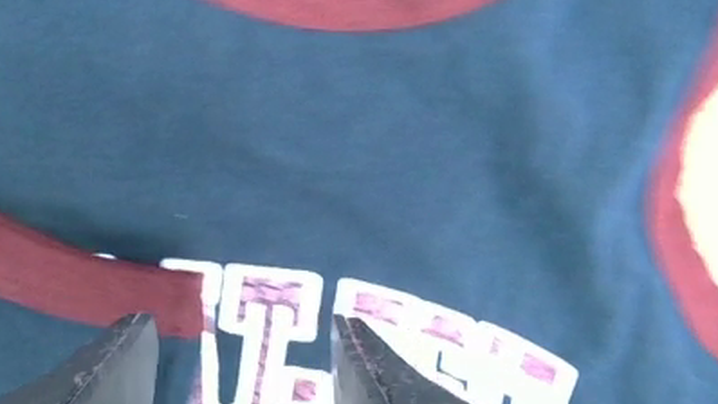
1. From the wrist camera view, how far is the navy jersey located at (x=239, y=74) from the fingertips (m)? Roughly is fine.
About 0.08 metres.
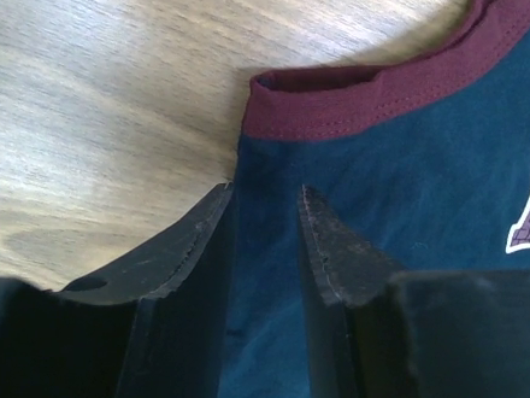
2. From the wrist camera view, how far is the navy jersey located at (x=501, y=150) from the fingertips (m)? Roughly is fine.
About 0.10 metres.
